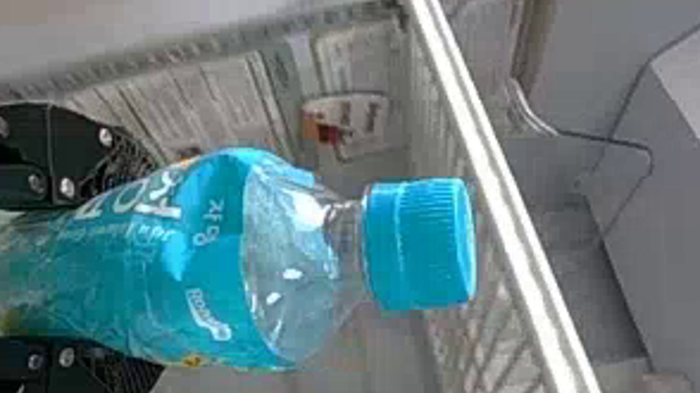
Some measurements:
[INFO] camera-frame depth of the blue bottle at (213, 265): 11.2 centimeters
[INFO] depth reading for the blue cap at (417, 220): 11.4 centimeters
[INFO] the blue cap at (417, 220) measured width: 2.5 centimeters
